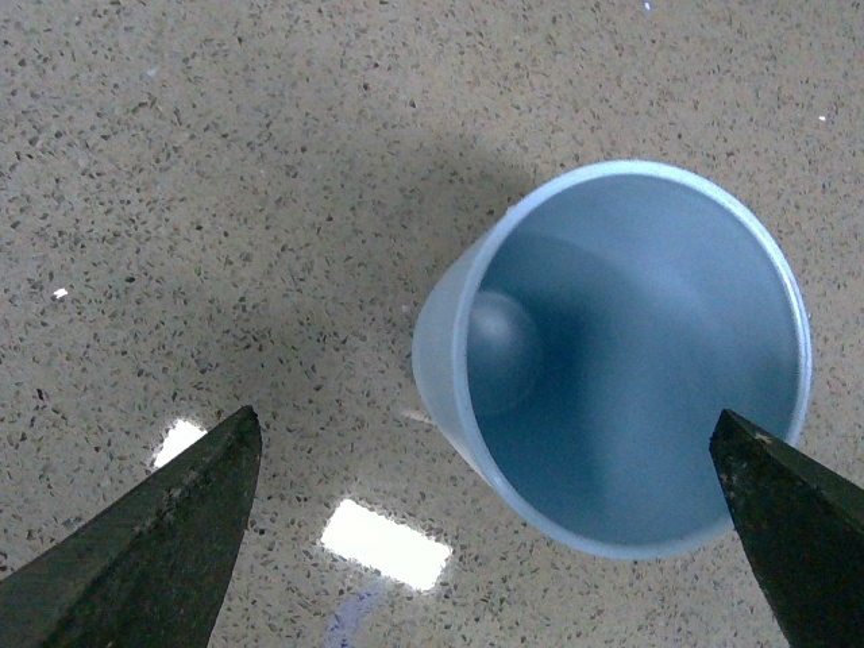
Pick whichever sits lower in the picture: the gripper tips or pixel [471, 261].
The gripper tips.
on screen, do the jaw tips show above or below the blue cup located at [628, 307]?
Below.
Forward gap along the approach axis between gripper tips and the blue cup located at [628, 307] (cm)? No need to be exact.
6 centimeters.
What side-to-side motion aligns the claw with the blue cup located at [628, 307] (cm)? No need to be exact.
5 centimeters right.
